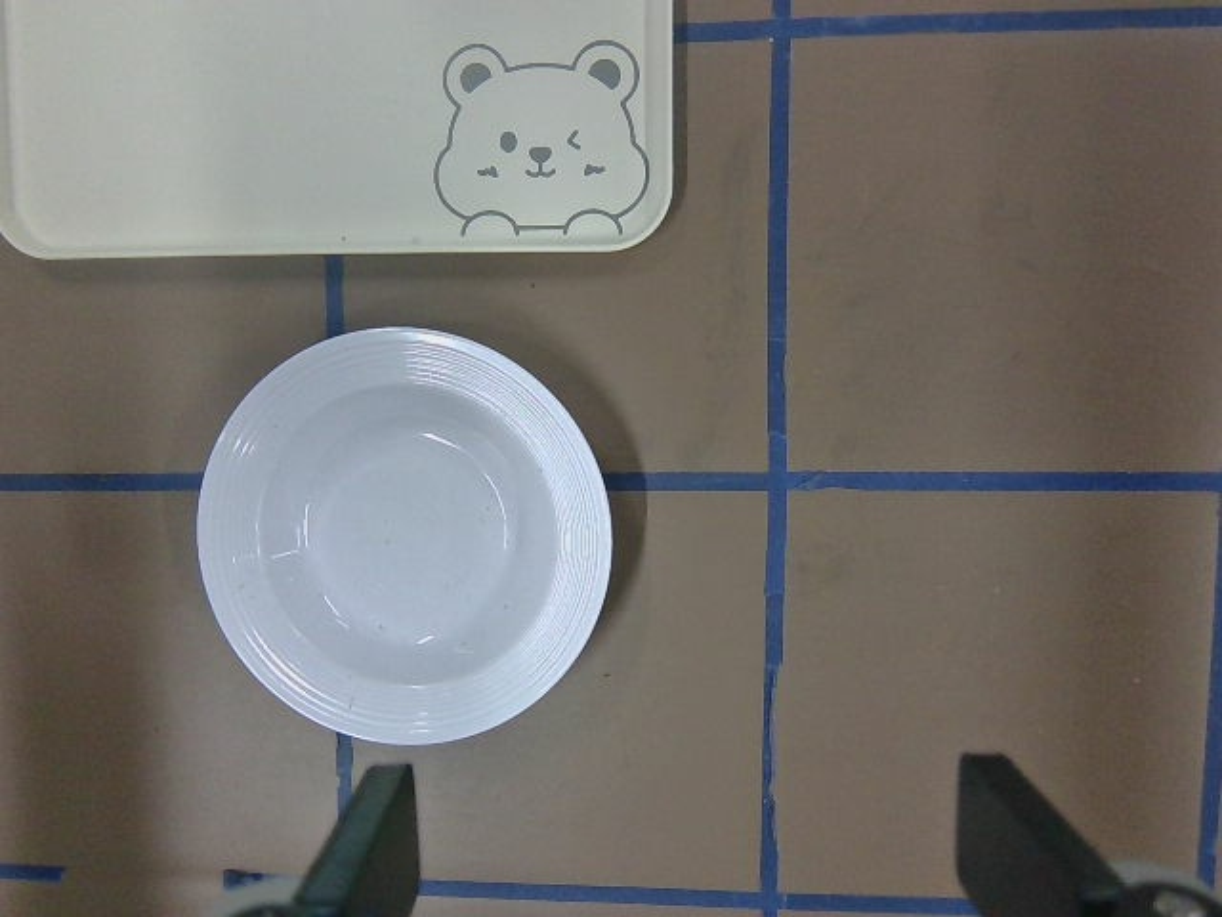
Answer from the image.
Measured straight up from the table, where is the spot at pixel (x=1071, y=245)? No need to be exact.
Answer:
Around 0 mm.
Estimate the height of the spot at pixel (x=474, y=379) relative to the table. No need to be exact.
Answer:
Around 28 mm.
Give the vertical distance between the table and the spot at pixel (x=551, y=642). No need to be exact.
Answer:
Around 23 mm.
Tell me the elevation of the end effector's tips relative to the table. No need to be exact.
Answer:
Around 330 mm.
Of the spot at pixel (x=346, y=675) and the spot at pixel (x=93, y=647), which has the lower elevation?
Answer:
The spot at pixel (x=93, y=647).
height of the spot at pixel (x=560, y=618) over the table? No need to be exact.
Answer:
Around 23 mm.
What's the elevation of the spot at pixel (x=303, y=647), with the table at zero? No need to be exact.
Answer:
Around 25 mm.
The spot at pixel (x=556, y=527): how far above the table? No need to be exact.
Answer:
Around 21 mm.
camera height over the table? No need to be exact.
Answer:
Around 485 mm.
